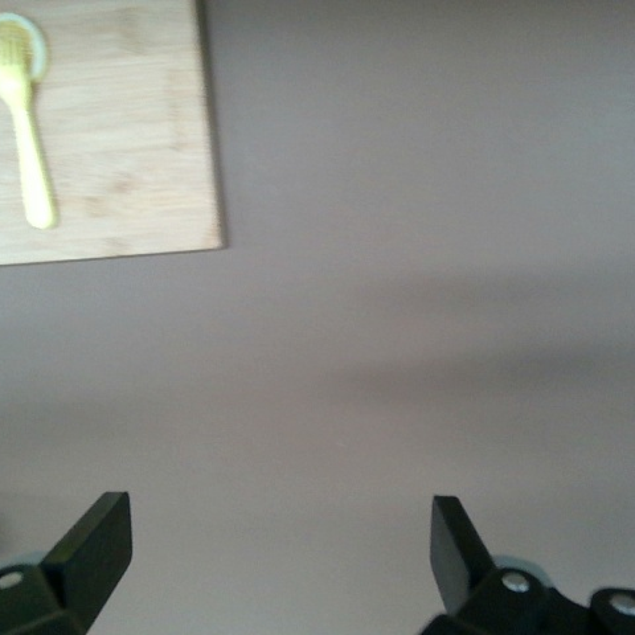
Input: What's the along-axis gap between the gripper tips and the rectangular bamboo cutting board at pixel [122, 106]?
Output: 30.4 centimeters.
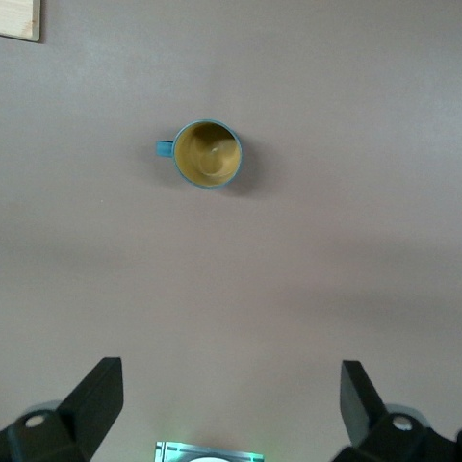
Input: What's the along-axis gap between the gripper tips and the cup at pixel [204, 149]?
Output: 38.3 centimeters.
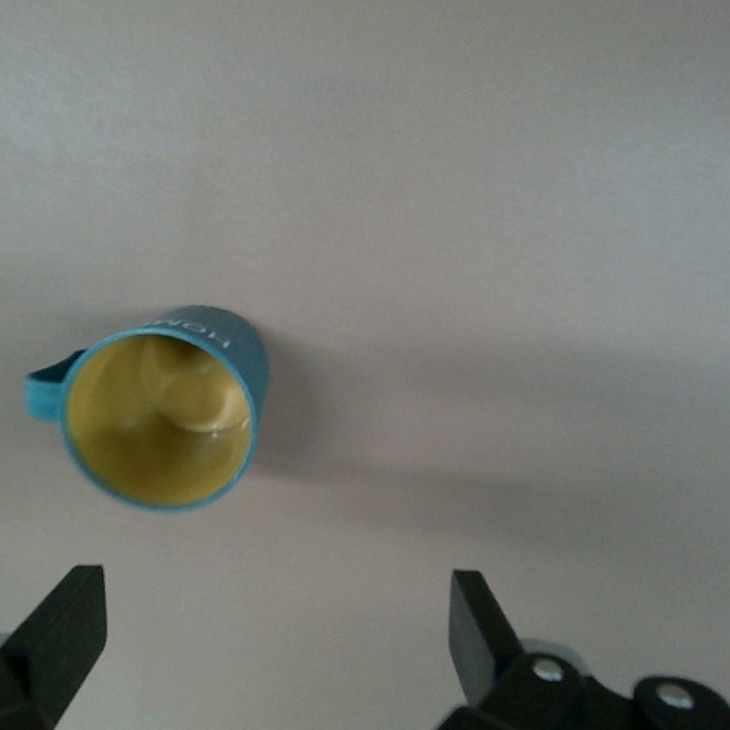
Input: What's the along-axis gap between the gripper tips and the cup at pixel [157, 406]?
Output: 17.8 centimeters.
